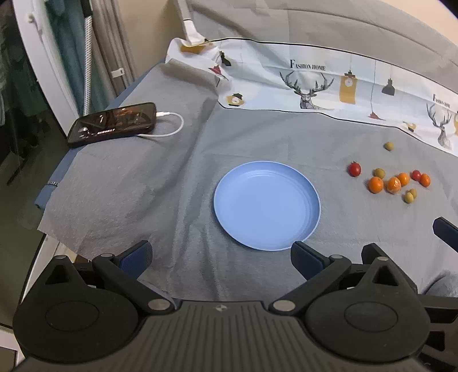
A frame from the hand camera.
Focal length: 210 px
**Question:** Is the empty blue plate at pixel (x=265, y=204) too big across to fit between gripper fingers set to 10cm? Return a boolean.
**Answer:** True

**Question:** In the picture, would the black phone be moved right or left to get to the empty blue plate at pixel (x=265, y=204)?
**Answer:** Right.

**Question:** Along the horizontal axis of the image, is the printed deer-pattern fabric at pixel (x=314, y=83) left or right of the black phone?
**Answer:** Right.

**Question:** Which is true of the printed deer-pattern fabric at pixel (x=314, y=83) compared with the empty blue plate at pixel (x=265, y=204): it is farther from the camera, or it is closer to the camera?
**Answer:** Farther.

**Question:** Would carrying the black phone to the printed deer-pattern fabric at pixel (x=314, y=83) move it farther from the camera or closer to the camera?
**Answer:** Farther.

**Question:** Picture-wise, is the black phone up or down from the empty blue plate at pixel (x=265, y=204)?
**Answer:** Up.

